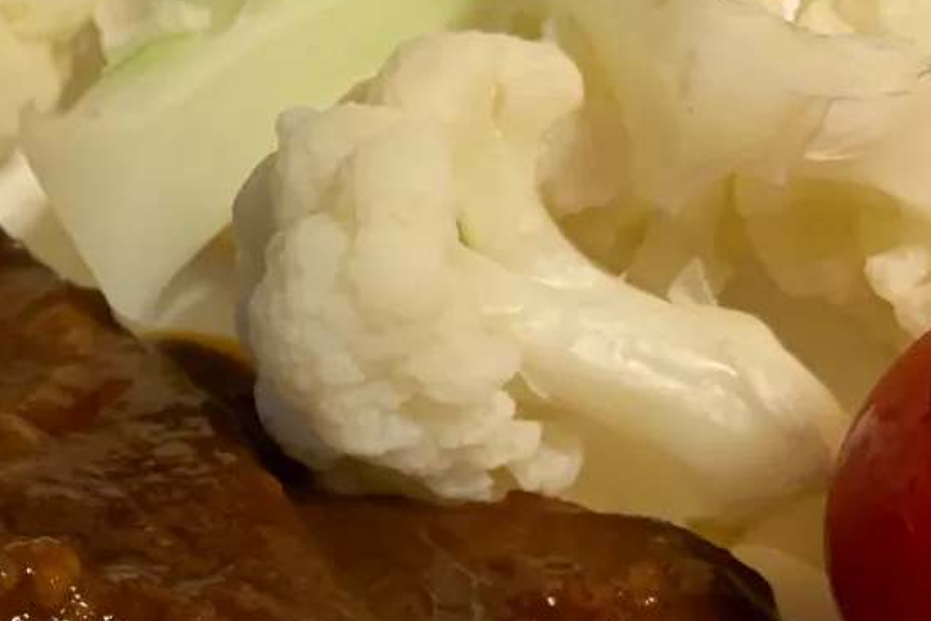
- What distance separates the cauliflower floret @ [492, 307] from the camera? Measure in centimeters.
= 33.0
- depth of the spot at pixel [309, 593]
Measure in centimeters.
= 31.4
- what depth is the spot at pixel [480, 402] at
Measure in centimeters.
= 32.1
